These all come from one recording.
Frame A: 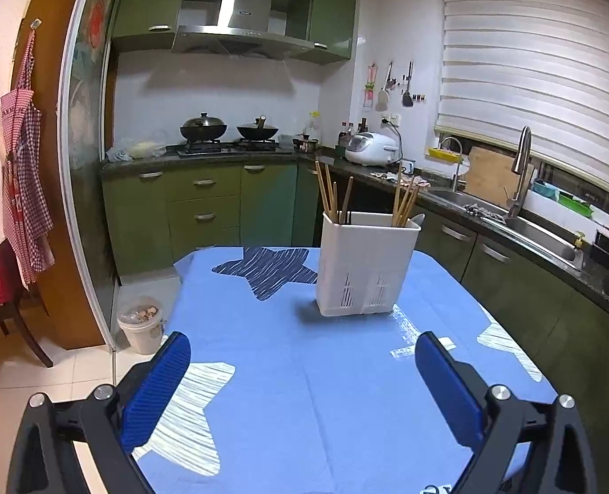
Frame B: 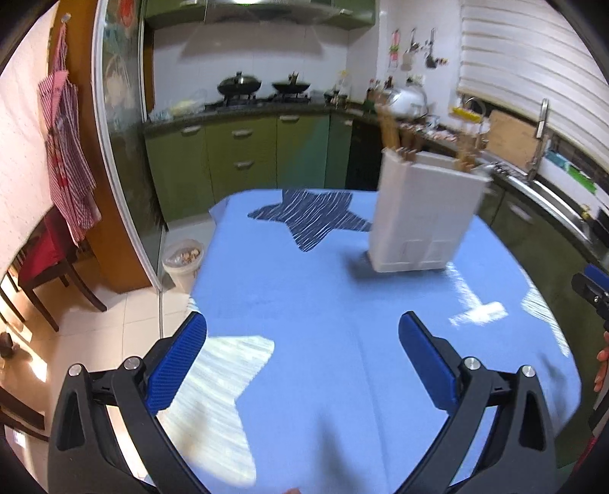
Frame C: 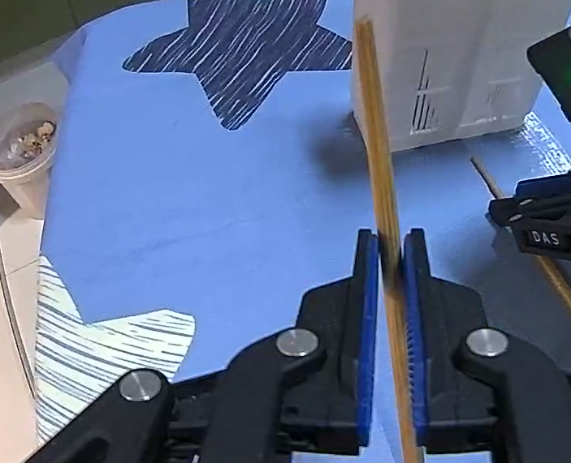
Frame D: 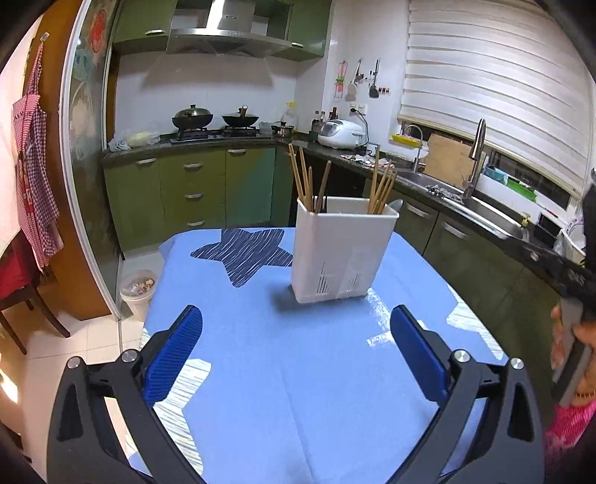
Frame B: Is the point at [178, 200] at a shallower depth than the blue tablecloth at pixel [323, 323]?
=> no
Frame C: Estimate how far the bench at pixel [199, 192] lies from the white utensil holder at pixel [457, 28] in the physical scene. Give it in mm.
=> Taking depth into account, the white utensil holder at pixel [457, 28] and the bench at pixel [199, 192] are 202 mm apart.
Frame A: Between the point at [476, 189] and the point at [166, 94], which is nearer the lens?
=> In the comparison between the point at [166, 94] and the point at [476, 189], the closer to the camera is the point at [476, 189].
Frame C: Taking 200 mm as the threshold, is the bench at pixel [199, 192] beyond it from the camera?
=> yes
